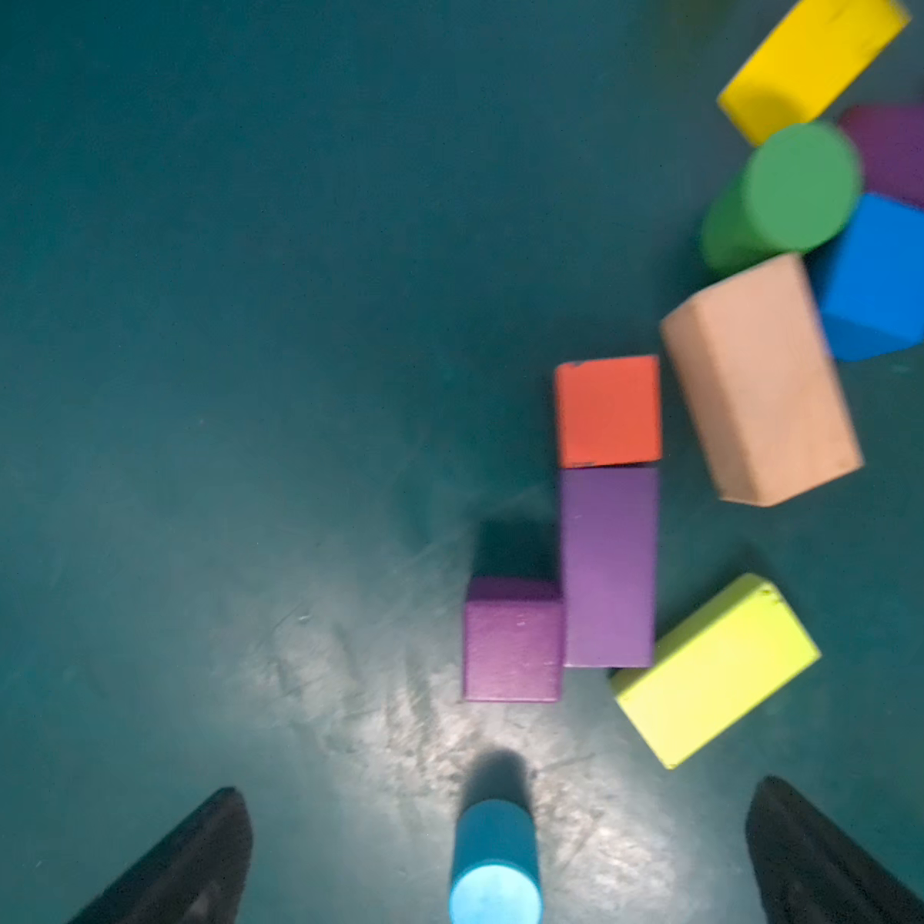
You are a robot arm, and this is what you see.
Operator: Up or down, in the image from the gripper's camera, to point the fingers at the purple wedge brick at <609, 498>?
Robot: up
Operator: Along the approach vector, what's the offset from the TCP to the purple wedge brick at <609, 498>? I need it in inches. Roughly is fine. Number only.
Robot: 3
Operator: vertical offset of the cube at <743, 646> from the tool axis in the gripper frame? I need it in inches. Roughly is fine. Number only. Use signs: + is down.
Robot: +1
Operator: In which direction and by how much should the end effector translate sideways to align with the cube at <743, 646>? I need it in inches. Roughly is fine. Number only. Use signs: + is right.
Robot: +3
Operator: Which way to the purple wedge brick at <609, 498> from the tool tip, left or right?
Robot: right
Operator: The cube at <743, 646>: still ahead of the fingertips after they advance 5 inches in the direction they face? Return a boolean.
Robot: False
